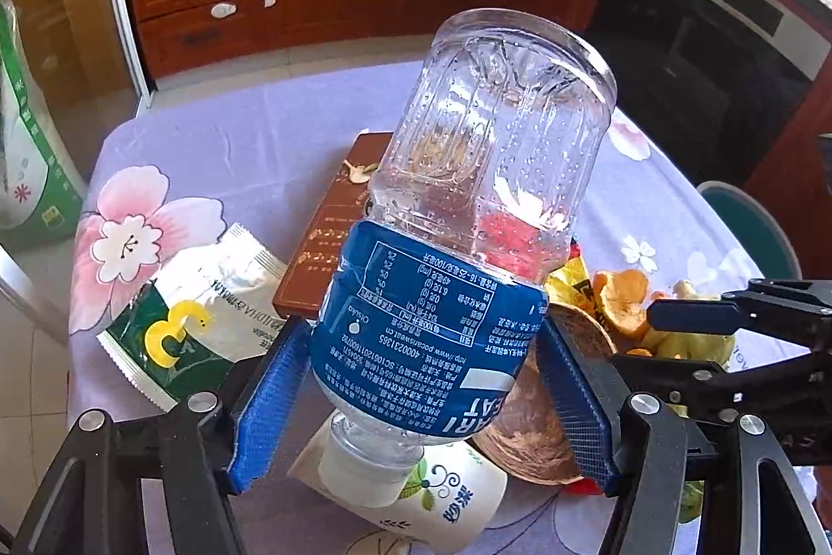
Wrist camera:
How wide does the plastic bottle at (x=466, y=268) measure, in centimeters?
5.3
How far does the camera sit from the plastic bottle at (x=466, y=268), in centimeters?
9.0
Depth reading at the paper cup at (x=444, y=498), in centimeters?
13.6
